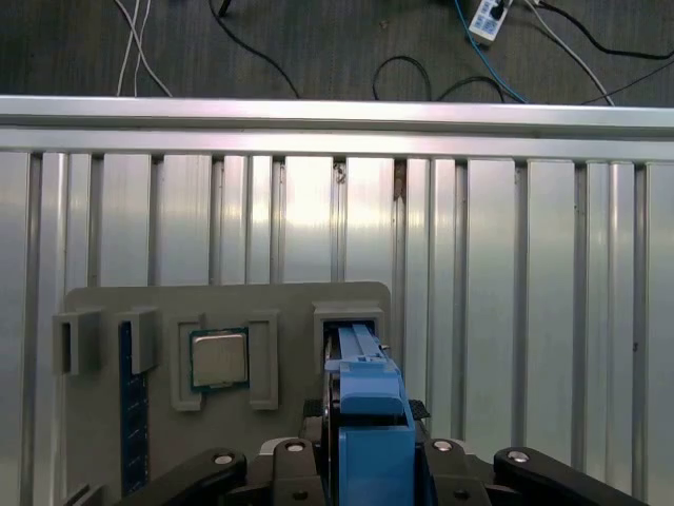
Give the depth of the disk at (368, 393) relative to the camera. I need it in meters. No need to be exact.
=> 0.12m
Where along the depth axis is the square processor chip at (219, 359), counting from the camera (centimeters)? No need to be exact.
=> 25cm
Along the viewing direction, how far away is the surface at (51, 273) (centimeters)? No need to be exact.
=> 27cm
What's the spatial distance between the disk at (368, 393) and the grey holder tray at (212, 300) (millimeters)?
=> 164mm
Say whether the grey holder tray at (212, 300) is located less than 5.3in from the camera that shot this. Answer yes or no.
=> no
